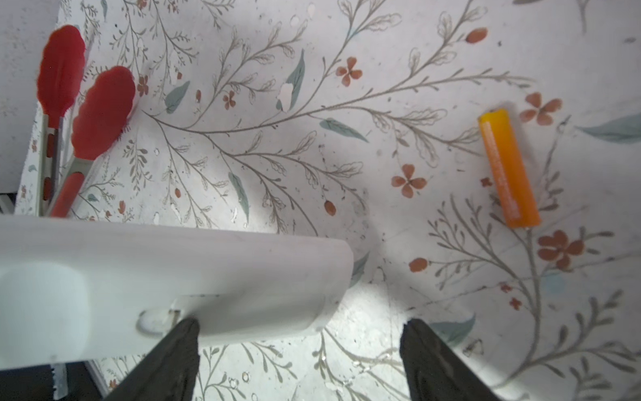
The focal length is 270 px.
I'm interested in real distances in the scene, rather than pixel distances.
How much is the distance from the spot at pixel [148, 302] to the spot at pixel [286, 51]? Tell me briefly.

~5.6 inches

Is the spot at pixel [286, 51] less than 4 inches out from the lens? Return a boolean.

False

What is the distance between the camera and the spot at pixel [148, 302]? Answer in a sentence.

Its depth is about 3.3 inches.

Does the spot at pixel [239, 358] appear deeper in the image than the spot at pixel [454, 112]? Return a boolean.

True

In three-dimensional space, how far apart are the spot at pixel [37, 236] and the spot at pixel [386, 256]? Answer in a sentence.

That's roughly 5.0 inches.

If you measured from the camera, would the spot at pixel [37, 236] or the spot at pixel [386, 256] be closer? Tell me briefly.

Going with the spot at pixel [37, 236].

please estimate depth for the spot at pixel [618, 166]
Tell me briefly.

4.0 inches or so.

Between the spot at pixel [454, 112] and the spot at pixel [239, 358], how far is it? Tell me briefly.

Straight line: 7.1 inches.

